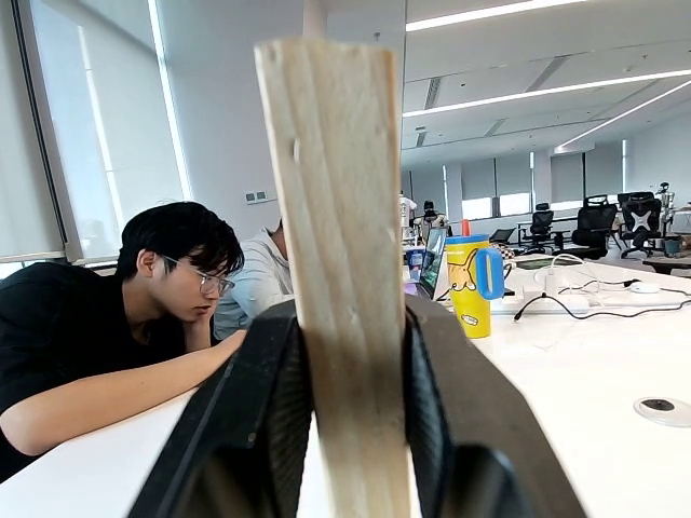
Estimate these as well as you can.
I'm trying to figure out if point column 24, row 451 or point column 513, row 313 is closer to the camera. Which?
point column 24, row 451
Report the depth value at point column 663, row 424. Roughly is fine.
33 cm
What's the camera's distance to point column 358, row 218? Roughly is fine.
7 cm
Which is nearer to the camera, would you say: point column 294, row 475 or point column 175, row 291?
point column 294, row 475
